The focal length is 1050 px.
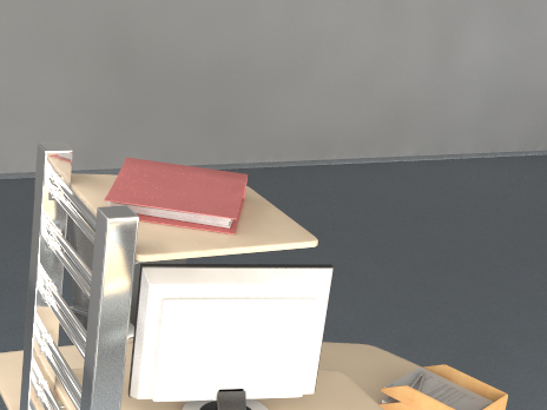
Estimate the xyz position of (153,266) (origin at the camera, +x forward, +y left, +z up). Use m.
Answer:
(2.68, 0.31, -0.16)

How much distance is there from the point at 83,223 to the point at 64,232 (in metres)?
0.26

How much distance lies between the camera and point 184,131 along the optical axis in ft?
24.6

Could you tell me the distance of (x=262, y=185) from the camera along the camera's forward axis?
7490 mm

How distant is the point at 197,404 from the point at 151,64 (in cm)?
462

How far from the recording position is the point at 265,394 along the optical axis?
112 inches

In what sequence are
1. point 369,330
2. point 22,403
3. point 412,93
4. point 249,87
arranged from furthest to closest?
point 412,93 → point 249,87 → point 369,330 → point 22,403

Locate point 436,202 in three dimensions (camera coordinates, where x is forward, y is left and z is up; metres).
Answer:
(7.64, -1.18, 0.03)

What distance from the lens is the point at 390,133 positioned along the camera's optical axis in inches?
331

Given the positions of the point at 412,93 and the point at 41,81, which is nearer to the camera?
the point at 41,81

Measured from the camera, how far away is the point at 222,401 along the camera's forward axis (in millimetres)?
2796

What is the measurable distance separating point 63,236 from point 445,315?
3.51m

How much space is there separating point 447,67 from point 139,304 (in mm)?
6149

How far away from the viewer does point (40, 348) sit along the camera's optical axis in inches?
111

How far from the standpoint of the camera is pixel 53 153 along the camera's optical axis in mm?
2641

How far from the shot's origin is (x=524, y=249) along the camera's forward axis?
6948 mm

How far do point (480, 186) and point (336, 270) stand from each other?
234 centimetres

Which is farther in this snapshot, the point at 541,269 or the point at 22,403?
the point at 541,269

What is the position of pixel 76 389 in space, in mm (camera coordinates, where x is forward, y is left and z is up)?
(2585, 483, -449)

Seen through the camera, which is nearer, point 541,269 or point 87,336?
point 87,336

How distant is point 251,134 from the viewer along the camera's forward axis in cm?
778

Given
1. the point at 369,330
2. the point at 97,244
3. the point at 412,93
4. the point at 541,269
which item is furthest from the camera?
the point at 412,93

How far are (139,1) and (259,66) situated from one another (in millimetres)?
1084
